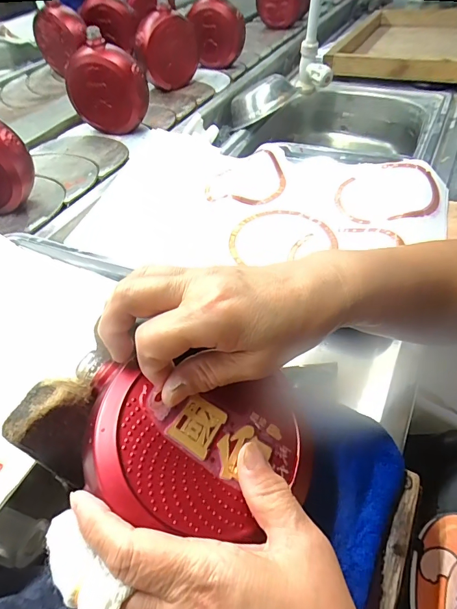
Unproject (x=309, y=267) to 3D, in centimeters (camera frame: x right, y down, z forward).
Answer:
(4.9, -2.2, 22.7)

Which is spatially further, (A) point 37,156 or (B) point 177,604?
(A) point 37,156

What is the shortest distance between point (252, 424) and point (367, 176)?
1.581 ft

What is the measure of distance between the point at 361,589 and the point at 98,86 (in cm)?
76.0

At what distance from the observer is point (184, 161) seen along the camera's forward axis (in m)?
0.733

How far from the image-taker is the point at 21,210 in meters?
0.560

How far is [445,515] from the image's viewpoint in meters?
0.307

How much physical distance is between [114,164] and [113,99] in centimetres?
12.7

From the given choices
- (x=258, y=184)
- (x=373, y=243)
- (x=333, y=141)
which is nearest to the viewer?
(x=373, y=243)

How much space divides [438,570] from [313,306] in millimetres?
248

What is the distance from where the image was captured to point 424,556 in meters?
0.303

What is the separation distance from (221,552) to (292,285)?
0.134 meters

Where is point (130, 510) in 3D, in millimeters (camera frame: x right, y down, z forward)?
(-49, 103, 189)

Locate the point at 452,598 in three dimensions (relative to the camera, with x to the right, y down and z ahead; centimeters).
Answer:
(16.0, 21.0, 27.1)

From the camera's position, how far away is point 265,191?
66.5cm

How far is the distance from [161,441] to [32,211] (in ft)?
1.588

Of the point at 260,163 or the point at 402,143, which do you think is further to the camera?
the point at 402,143

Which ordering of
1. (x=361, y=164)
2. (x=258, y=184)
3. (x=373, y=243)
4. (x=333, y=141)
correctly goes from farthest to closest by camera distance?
(x=333, y=141) → (x=258, y=184) → (x=361, y=164) → (x=373, y=243)

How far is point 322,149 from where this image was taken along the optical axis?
610 mm

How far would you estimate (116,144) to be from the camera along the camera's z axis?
0.690 m

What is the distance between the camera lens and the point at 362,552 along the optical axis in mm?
230

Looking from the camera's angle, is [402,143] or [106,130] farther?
[402,143]

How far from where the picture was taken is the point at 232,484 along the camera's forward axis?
0.685 feet
